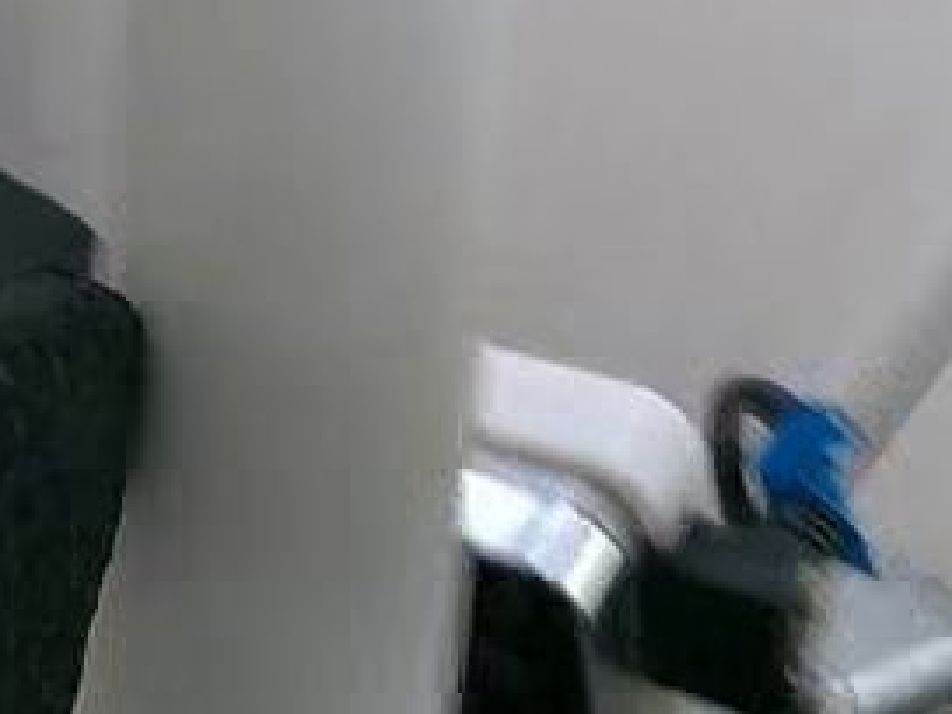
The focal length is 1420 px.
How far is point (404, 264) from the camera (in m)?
0.100
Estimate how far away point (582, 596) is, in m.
0.154
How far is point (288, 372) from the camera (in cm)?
10.0
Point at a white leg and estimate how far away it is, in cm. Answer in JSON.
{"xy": [306, 194], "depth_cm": 9.9}
